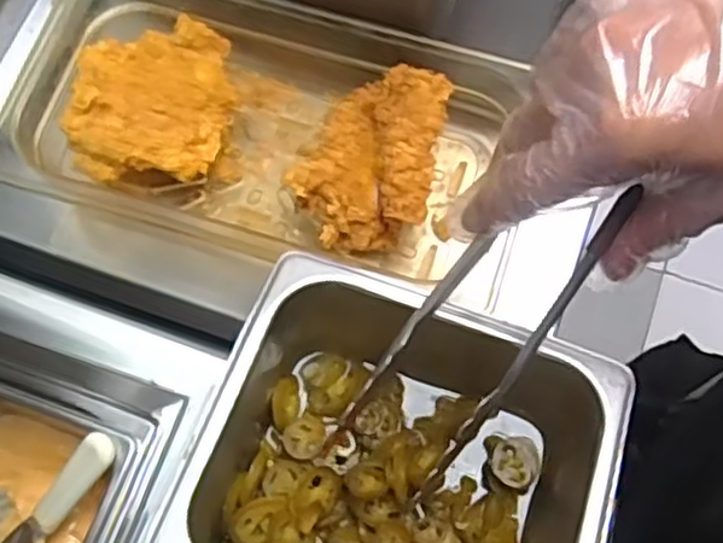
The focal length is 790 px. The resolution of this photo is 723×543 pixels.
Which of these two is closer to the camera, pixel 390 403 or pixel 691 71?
pixel 691 71

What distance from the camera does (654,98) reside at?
0.815 feet

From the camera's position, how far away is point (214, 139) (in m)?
0.52

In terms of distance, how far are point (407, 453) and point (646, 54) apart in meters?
0.22

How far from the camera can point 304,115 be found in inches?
21.78

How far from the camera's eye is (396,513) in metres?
0.38

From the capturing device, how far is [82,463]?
52.5cm

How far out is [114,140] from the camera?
50.4 cm

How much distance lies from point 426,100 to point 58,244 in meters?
0.26

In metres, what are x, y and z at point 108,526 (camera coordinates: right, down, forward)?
(-0.176, 0.178, 0.533)

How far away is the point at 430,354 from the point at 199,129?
0.23m

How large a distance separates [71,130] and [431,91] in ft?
0.75

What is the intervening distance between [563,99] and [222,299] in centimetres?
30.3

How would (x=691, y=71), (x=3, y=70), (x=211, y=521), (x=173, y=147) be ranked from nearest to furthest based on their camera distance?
(x=691, y=71), (x=211, y=521), (x=173, y=147), (x=3, y=70)

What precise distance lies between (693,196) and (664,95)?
4.5 cm

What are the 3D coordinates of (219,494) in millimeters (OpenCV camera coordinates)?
(-69, 109, 372)

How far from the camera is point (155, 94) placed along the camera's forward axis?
1.699 feet

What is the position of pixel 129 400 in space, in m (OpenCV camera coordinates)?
(-0.168, 0.095, 0.564)

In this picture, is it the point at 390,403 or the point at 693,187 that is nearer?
the point at 693,187

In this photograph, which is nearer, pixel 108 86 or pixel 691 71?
pixel 691 71

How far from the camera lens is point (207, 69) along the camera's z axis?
0.52 meters

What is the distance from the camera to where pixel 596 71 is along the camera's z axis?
254 mm

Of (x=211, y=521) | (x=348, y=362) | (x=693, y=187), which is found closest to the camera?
(x=693, y=187)
